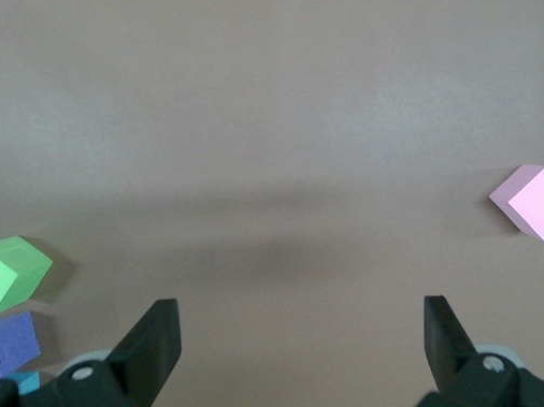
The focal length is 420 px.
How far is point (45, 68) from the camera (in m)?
0.54
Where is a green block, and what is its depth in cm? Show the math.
Pixel: (12, 275)
Opposite edges: (18, 236), (18, 304)
Size in the image = 304 - 236 = 68 px
Actual size ~ 8.4 cm
Distance from the camera = focal length * actual size / size in the image = 420 * 8.4 / 68 = 51.9 cm
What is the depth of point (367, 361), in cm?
52.2
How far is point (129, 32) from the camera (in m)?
0.54
